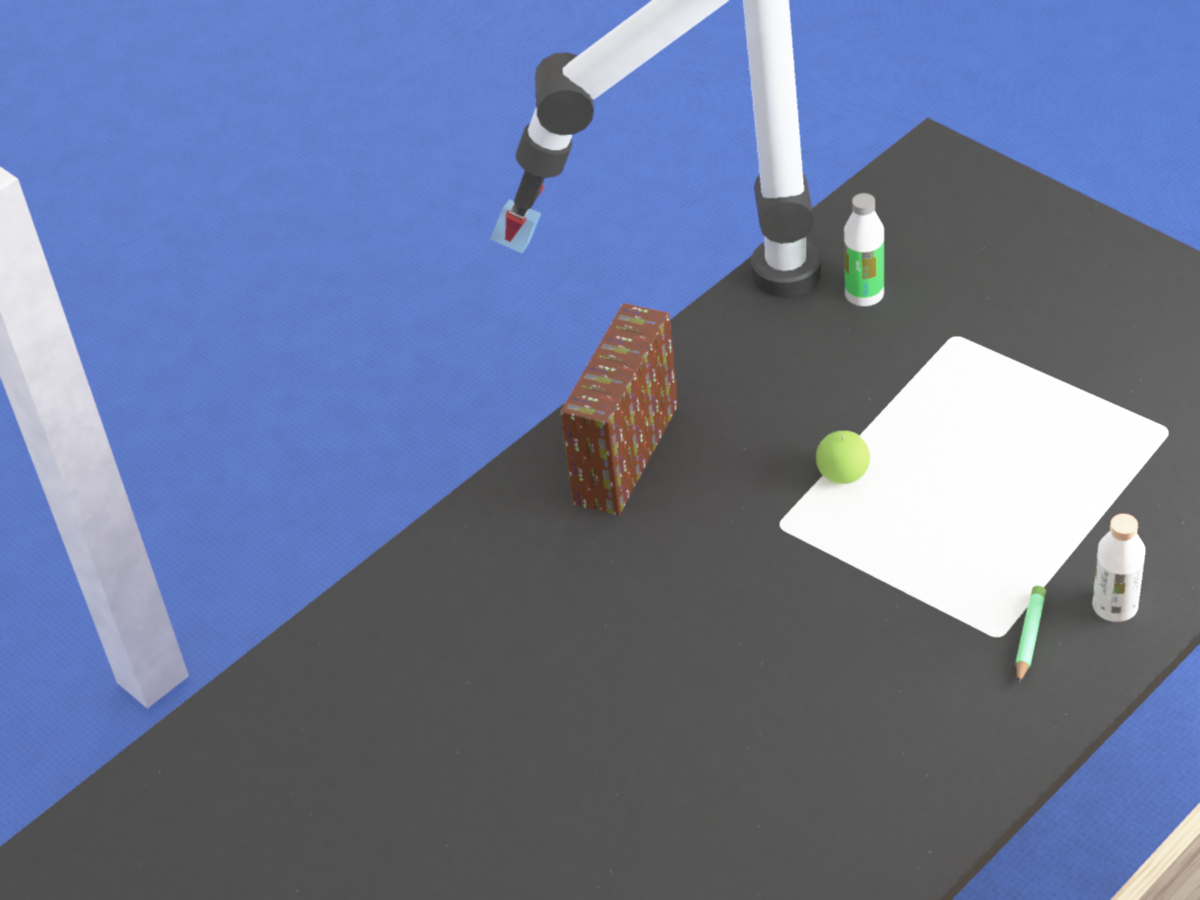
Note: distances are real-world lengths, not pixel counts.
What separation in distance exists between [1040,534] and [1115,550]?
187 mm

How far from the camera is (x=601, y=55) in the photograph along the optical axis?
9.661 feet

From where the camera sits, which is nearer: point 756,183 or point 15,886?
point 15,886

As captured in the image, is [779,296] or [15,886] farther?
[779,296]

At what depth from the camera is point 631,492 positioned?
2.991 metres

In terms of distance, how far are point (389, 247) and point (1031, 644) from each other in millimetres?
2315

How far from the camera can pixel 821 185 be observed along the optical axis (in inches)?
188.39

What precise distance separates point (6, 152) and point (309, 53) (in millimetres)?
701

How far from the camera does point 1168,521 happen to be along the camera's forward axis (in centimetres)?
288.2

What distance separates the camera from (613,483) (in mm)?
2924

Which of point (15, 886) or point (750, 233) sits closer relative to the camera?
point (15, 886)

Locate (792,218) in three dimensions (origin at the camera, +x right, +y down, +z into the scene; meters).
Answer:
(0.257, -0.309, 3.123)

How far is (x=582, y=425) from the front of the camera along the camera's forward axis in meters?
2.867

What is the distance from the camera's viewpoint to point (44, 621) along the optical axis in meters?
4.151

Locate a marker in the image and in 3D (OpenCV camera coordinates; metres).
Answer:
(1030, 630), at (0.508, 0.213, 2.762)

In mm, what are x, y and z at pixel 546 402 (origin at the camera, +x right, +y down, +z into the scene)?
(-101, -90, 4421)

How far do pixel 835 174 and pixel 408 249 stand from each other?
2.912 ft

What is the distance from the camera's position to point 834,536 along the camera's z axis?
2.911 m
